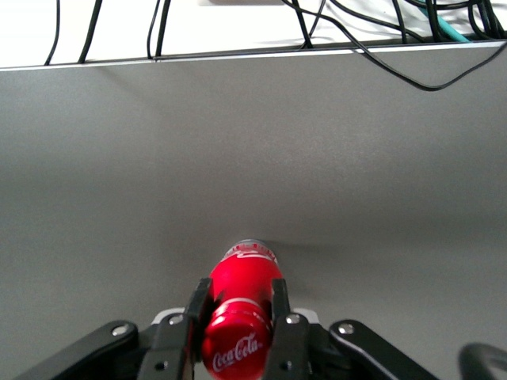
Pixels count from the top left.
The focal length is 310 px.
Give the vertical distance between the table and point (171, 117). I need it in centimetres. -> 0.0 cm
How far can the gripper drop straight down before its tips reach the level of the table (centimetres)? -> 13.5 cm
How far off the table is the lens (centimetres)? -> 29.3 cm
